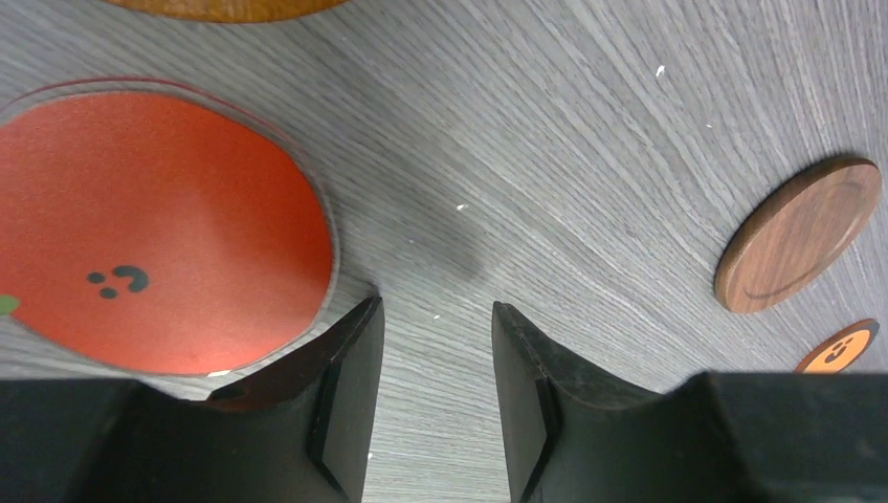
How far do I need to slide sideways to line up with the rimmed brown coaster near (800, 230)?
My estimate is 17.3 cm right.
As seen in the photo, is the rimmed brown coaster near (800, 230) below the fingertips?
No.
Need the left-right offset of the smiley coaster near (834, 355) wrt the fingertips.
I'd say 31.9 cm right.
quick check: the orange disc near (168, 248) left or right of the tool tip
Left.
